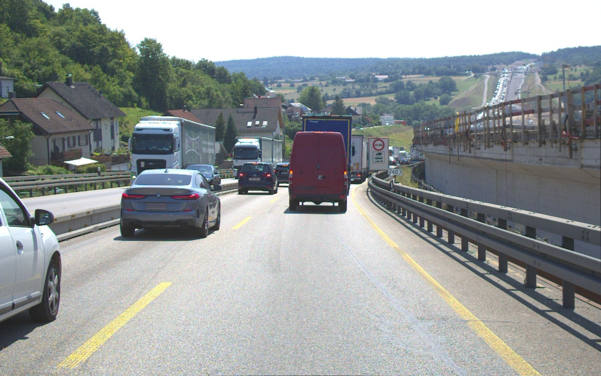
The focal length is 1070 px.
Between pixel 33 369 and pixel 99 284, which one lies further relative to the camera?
pixel 99 284

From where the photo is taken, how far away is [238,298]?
1256 centimetres

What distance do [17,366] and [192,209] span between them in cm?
1316

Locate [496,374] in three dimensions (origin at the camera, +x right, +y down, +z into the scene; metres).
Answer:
(1.49, 1.42, 8.08)

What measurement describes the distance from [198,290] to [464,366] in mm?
5350

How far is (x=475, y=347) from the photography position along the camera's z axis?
9243 millimetres

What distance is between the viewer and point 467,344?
9415 mm

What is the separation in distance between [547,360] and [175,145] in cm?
5654

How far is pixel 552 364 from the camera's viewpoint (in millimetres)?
8569

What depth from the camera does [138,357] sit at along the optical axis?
8550 millimetres

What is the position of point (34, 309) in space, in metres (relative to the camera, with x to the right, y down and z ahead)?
(-2.31, 1.09, 9.40)

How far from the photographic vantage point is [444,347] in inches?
366

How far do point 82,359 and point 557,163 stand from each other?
29.0 metres

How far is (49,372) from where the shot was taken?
7908 mm

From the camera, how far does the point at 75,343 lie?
9.17m

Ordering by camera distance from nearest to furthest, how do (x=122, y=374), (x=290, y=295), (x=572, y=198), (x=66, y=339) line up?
(x=122, y=374)
(x=66, y=339)
(x=290, y=295)
(x=572, y=198)

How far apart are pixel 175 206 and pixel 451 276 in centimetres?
765

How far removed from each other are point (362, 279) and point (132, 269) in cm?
339

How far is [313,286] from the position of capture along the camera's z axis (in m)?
13.8

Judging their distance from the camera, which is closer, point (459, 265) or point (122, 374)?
point (122, 374)

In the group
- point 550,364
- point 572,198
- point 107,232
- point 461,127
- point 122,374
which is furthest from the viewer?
point 461,127

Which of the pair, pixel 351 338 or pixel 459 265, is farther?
pixel 459 265

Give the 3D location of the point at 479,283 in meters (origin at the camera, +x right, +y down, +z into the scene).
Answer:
(2.43, 1.33, 14.41)
